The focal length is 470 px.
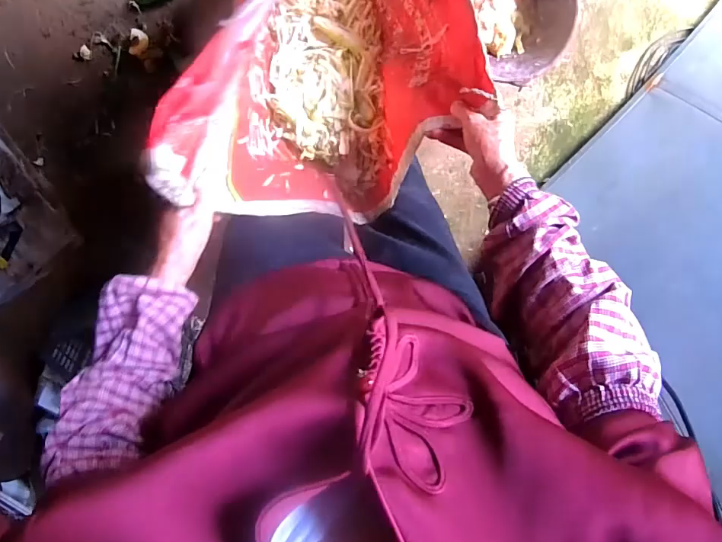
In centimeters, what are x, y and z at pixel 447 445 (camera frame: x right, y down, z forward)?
(4.0, 8.1, 20.5)

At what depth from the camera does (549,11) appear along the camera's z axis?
84.2 cm

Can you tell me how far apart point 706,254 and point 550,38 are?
538 millimetres

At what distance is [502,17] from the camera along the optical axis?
0.89 metres

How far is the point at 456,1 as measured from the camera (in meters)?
0.51

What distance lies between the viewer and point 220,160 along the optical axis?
1.696 feet

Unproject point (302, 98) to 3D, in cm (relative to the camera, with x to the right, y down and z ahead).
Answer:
(-8.6, -25.5, 66.4)

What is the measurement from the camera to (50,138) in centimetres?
101.2

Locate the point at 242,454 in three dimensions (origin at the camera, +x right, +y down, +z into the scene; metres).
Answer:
(-0.051, 0.082, 0.193)

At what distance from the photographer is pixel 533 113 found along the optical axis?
44.09 inches

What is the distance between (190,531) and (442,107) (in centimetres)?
49.2

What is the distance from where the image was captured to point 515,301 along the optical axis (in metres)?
0.43

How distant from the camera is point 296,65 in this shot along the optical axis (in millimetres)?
680

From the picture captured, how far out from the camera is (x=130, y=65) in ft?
3.08
